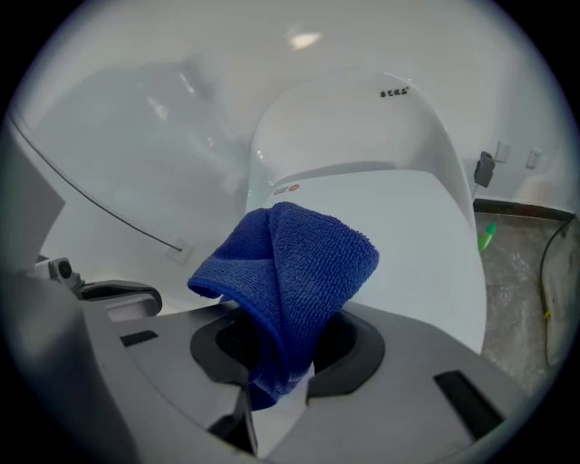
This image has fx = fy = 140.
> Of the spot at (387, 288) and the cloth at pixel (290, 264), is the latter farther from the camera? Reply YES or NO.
NO.
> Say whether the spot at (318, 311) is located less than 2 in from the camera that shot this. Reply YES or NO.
NO.
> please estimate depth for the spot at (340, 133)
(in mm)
223 mm.
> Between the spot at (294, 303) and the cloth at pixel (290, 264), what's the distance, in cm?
2.2 cm.
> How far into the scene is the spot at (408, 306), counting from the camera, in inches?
3.9 in.
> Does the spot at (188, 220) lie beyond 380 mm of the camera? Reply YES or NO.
YES.
